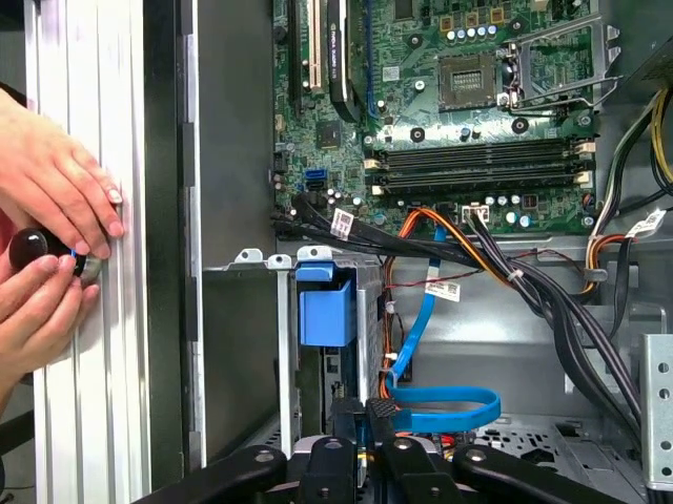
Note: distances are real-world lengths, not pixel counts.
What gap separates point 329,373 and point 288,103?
0.24 meters

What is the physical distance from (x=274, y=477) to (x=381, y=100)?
29.9 cm

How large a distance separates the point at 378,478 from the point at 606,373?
183 mm

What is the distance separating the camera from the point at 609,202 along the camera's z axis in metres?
0.29

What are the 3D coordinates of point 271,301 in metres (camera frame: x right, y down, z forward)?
(-0.053, 0.038, 0.356)

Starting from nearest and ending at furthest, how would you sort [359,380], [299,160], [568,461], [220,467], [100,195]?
[220,467], [359,380], [568,461], [299,160], [100,195]

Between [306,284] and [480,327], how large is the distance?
188mm

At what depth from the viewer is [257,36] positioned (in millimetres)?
326

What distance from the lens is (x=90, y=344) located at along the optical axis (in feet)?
1.41

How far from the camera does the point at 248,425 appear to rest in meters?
0.29

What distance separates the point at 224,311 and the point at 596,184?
0.910ft

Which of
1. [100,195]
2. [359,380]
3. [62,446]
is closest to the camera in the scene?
[359,380]

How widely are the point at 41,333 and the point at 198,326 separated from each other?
0.27 meters

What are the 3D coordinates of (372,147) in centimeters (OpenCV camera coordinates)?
(3.1, -8.8, 33.6)

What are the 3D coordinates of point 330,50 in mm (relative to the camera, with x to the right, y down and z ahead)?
(-2, -136, 274)

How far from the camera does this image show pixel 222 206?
261 mm

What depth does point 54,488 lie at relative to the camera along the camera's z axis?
1.440 feet

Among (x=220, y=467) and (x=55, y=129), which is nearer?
(x=220, y=467)

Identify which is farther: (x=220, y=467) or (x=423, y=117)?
(x=423, y=117)

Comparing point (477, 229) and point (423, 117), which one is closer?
point (477, 229)

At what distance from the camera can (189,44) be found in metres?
0.21

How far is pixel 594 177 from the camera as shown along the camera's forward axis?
298 millimetres

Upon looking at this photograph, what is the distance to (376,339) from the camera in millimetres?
249
